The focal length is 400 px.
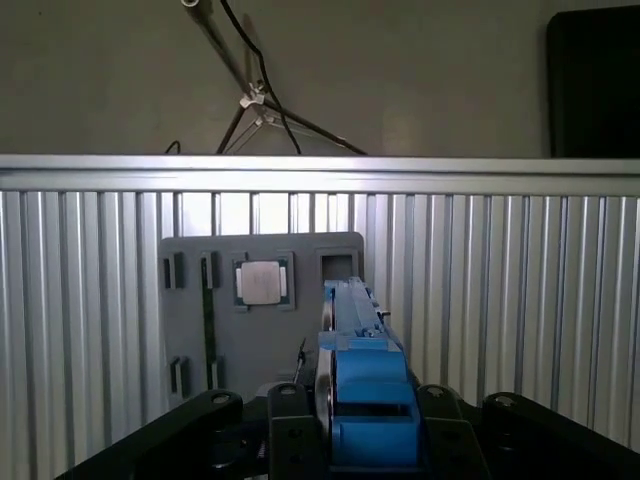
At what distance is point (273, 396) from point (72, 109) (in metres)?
1.434

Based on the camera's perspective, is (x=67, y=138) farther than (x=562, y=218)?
Yes

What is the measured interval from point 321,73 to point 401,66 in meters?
0.246

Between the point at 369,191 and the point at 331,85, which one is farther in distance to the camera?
the point at 331,85

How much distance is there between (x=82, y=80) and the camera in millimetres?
1226

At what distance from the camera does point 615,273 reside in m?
0.410

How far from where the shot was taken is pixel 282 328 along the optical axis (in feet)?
1.314

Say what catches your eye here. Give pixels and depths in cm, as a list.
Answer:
- fixture (260,331): 40.1 cm
- disk (325,385): 11.9 cm

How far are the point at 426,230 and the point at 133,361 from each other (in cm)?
33.2

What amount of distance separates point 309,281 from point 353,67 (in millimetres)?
1002

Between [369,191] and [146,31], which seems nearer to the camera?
[369,191]

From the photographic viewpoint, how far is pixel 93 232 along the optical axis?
40.3 centimetres

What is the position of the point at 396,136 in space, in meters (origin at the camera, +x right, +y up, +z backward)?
(0.236, 0.333, -1.209)

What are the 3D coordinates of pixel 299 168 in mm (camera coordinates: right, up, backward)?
(-20, 78, -401)

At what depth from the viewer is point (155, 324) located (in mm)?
407

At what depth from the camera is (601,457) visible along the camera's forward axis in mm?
87

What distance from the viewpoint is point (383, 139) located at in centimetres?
120.8

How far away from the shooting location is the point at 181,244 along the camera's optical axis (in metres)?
0.393
